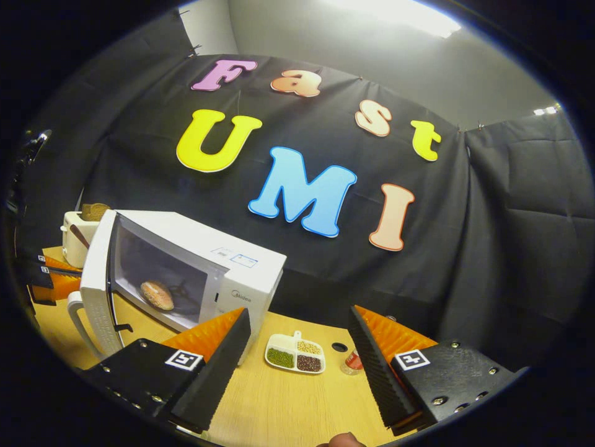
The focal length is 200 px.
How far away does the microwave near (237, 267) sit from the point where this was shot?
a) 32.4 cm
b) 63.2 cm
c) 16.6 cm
a)
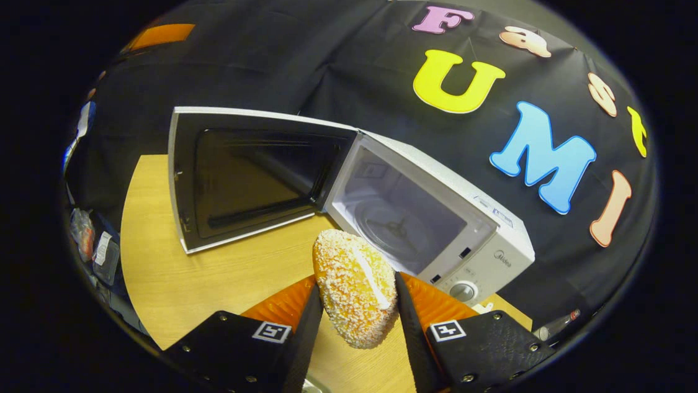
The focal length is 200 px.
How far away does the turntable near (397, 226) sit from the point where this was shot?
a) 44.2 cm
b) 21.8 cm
a)
